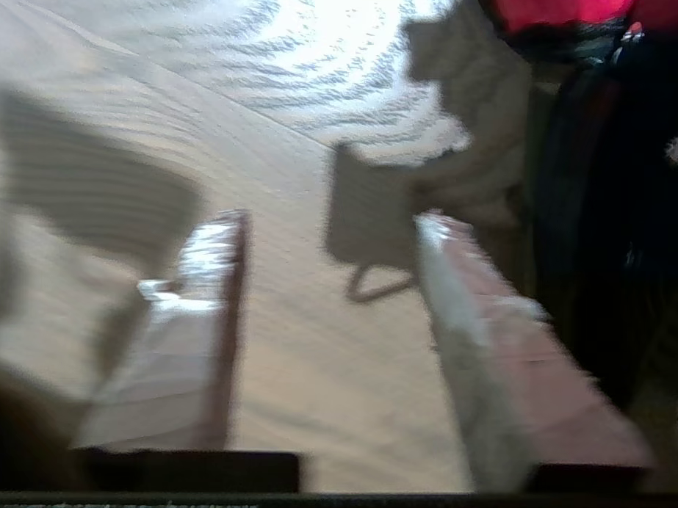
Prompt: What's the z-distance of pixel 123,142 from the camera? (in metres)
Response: approximately 0.258 metres

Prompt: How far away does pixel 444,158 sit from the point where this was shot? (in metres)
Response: approximately 0.231 metres

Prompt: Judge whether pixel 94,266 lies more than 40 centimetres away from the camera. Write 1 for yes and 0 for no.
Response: 0

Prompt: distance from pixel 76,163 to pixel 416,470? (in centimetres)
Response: approximately 29.7 centimetres

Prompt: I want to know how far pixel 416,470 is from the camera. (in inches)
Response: approximately 12.8 inches

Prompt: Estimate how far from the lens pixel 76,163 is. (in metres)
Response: approximately 0.270 metres

